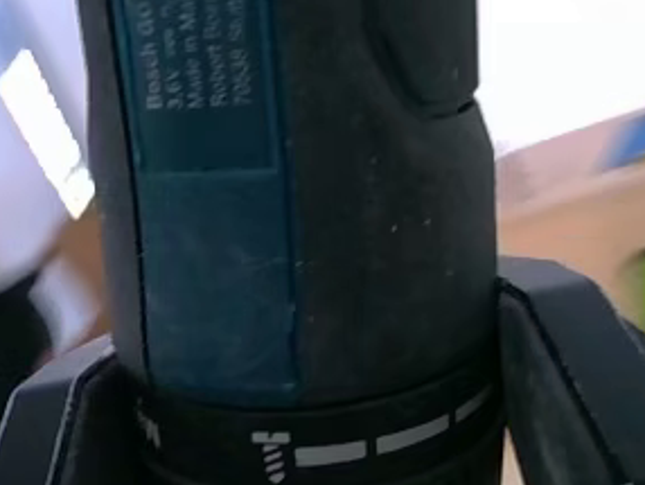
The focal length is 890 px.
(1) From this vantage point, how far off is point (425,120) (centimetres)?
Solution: 7.2 cm.
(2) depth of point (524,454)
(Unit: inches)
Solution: 3.3 in.
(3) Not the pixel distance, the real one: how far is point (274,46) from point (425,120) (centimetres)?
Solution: 1.4 cm.
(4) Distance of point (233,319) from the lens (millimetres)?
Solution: 72 mm.
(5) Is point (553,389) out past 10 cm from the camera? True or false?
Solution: False.
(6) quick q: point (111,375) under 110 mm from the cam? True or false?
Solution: True.
